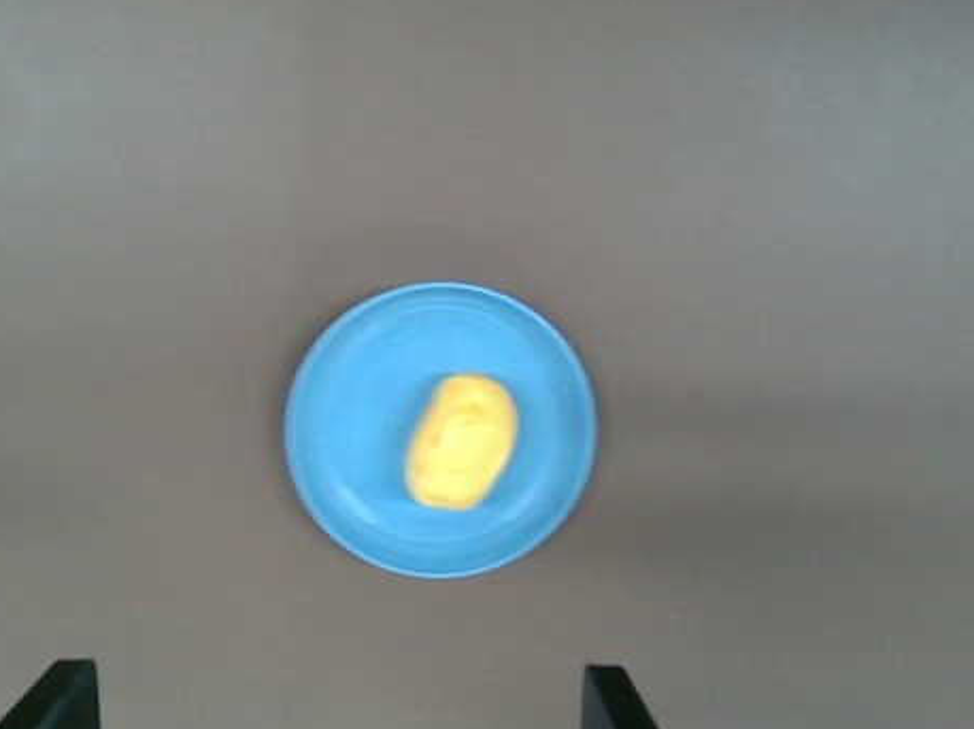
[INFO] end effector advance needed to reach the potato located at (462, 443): 0.342 m
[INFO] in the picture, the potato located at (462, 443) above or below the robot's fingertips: Above
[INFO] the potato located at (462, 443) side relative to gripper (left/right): Right
